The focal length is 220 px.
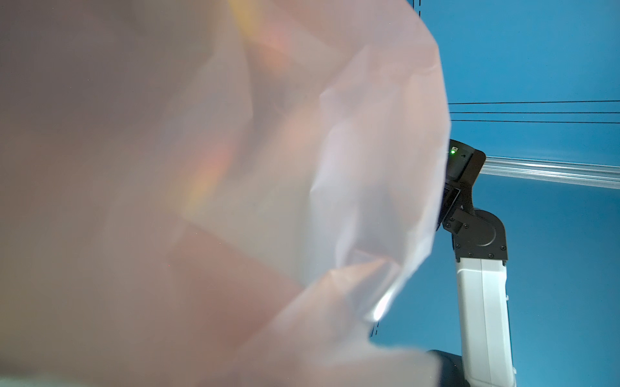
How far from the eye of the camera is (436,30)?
453 mm

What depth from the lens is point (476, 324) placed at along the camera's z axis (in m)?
0.300

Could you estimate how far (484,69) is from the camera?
49.1 centimetres

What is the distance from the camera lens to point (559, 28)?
384mm

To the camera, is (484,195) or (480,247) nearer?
(480,247)

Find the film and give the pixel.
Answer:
(234, 167)

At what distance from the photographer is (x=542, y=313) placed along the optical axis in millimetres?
568

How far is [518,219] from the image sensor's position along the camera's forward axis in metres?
0.668

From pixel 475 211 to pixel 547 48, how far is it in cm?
38.6

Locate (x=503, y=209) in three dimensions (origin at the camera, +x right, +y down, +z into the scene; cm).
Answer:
(63.9, 5.7, 69.2)

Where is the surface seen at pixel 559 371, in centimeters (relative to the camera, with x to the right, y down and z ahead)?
(61.5, 40.4, 51.9)

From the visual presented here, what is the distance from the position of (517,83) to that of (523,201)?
1.248ft

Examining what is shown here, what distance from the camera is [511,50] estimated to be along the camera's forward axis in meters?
0.440

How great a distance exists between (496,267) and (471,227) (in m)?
0.064

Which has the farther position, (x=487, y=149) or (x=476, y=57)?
(x=487, y=149)

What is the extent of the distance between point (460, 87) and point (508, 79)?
88mm

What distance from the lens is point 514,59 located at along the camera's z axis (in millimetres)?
452

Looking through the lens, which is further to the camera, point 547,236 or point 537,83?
point 547,236
